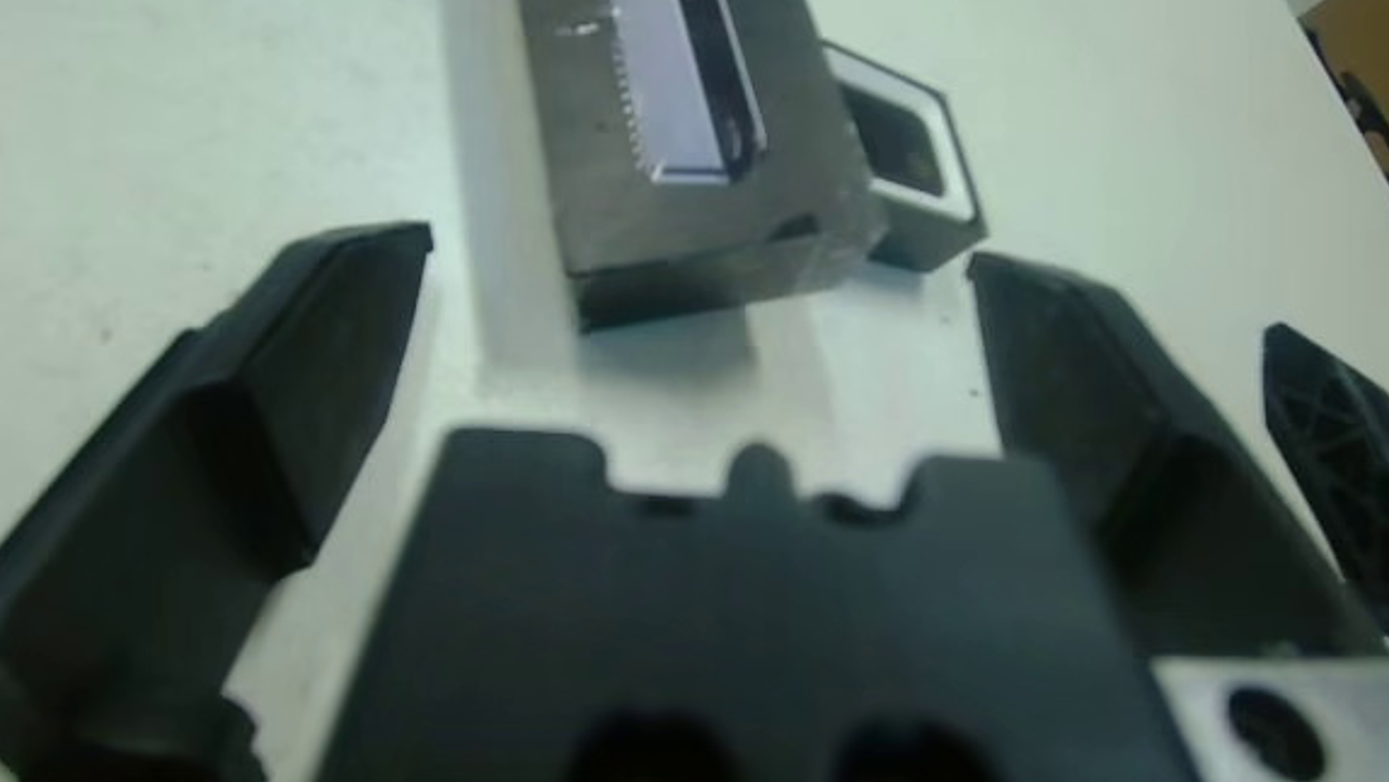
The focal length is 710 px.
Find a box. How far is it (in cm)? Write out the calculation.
Pixel: (913, 163)
Edge pixels: (888, 72), (935, 267)
Size in pixels = sqrt((935 - 888)**2 + (267 - 72)**2) = 201 px
Physical size ~ 5.3 cm
Depth = focal length * physical size / size in pixels = 710 * 5.3 / 201 = 18.7 cm
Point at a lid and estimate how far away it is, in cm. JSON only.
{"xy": [661, 44], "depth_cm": 13.2}
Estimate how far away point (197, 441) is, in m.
0.07
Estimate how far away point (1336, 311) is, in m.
0.38
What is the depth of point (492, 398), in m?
0.12
